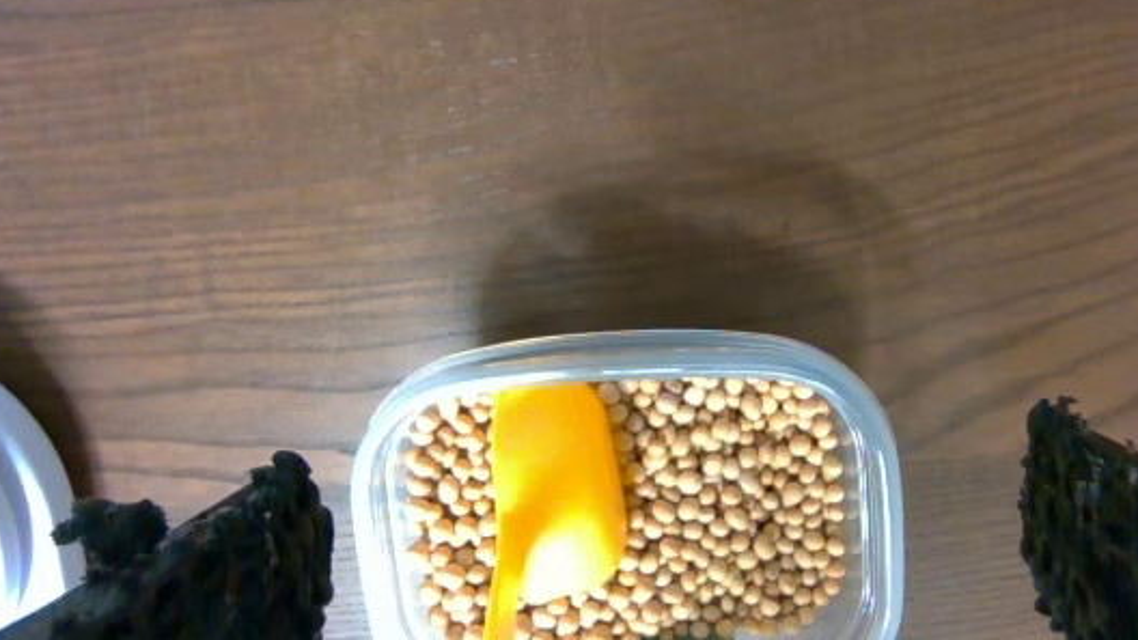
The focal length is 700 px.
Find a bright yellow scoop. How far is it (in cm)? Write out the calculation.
Pixel: (557, 481)
Edge pixels: (555, 598), (562, 386)
Size in pixels = √((562 - 555)² + (598 - 386)²) = 212 px
Actual size ≈ 5.8 cm
Depth = focal length × actual size / size in pixels = 700 × 5.8 / 212 = 19.2 cm
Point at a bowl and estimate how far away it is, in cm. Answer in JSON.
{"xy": [580, 358], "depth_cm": 20.1}
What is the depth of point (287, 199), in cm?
26.8
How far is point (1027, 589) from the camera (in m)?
0.08
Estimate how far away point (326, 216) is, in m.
0.27
